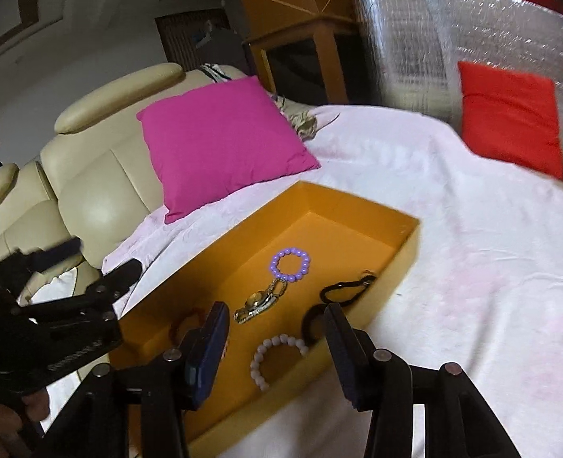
Figure out whether point <112, 169> or point <306, 369> is nearer the camera. point <306, 369>
Report the point-to-point distance between point <209, 54> and point <112, 169>. Use metres. 4.276 m
camera to point <209, 54> distance pls
Use metres. 3.524 m
Give me the depth of point <229, 246>. Use metres. 0.333 m
